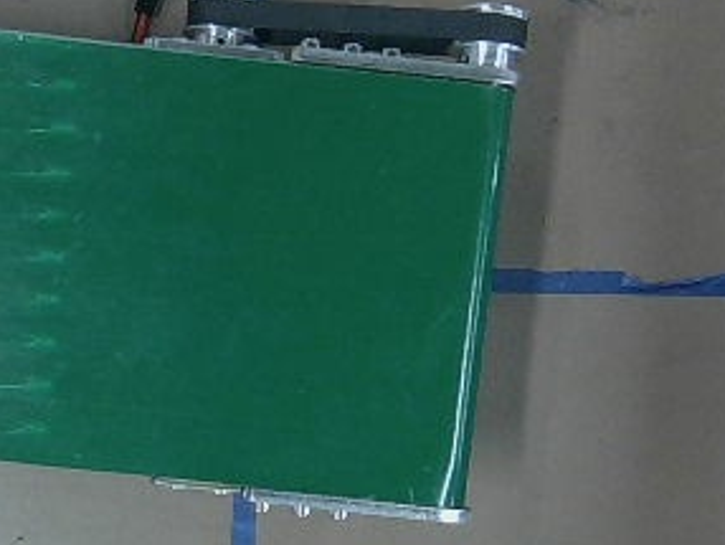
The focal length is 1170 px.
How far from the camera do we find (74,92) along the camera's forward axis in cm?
40.7

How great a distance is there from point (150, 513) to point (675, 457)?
22.1 cm

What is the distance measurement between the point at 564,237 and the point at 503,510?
11.6 cm

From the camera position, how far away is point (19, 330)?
402 millimetres

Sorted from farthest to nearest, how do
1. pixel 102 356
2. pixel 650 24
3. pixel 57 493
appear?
pixel 650 24 → pixel 57 493 → pixel 102 356

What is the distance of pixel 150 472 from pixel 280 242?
0.094m

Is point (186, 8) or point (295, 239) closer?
point (295, 239)

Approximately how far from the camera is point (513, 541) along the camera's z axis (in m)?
0.492

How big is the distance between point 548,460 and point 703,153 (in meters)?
0.141

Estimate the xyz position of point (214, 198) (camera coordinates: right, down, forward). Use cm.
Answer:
(-5.2, -2.6, 41.2)

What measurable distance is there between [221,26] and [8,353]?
0.142 meters

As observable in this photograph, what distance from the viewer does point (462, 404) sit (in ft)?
1.382

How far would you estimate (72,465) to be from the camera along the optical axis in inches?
15.85

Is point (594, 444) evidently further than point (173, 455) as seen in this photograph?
Yes

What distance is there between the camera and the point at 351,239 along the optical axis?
417 millimetres

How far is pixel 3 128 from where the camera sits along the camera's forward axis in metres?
0.404

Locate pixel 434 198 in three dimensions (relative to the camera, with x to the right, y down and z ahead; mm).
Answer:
(25, -25, 421)

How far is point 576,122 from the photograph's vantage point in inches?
19.63

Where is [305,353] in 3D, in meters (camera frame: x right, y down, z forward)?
(-0.020, 0.029, 0.415)

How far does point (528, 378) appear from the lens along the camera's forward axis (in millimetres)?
494

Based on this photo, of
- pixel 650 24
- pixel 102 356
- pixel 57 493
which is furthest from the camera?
pixel 650 24

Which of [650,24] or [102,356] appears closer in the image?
[102,356]

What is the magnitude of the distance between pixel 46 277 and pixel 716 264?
275 mm
